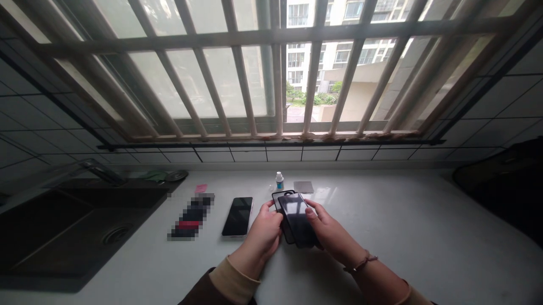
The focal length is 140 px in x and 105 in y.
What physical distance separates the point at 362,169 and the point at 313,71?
0.542 metres

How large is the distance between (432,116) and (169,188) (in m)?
1.021

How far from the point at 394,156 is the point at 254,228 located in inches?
25.95

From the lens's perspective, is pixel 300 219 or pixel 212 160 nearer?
pixel 300 219

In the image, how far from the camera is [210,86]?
41.2 centimetres

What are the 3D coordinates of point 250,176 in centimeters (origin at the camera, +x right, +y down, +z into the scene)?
(-11.1, 13.9, 59.8)

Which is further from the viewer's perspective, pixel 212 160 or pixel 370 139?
pixel 212 160

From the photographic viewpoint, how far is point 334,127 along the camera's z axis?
1.659 ft

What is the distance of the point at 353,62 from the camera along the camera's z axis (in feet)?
1.180

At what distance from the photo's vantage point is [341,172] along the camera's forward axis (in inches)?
24.25

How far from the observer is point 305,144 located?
0.537 metres

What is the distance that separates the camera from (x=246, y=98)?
0.432 m

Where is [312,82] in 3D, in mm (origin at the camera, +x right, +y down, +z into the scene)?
(108, -274, 397)

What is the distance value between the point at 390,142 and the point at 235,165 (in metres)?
0.650

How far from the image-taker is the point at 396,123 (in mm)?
486

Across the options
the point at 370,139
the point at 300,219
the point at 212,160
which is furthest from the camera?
the point at 212,160

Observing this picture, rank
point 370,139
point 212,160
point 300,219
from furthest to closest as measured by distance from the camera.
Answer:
point 212,160, point 370,139, point 300,219

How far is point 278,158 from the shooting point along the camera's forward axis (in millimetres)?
601

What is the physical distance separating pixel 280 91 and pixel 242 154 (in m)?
0.353

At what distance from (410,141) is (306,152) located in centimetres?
39.4

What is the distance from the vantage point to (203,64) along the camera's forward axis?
37.9 centimetres

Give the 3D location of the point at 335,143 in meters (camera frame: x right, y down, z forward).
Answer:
(0.235, -0.050, 0.536)
